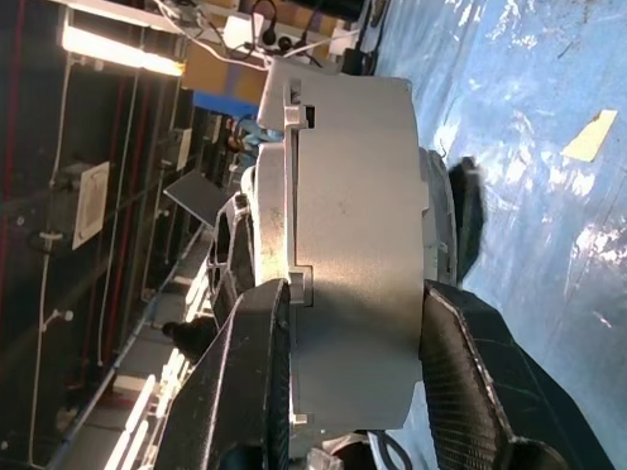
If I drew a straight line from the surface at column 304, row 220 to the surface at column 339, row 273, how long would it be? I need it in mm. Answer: 12 millimetres
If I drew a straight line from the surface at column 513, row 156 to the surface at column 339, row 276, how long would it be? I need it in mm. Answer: 229 millimetres
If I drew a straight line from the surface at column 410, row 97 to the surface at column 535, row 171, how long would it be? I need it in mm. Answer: 182 millimetres
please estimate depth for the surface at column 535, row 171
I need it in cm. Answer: 26.3 centimetres
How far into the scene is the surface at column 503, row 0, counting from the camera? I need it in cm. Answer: 35.7 centimetres
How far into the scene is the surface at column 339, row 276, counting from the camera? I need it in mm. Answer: 93 millimetres
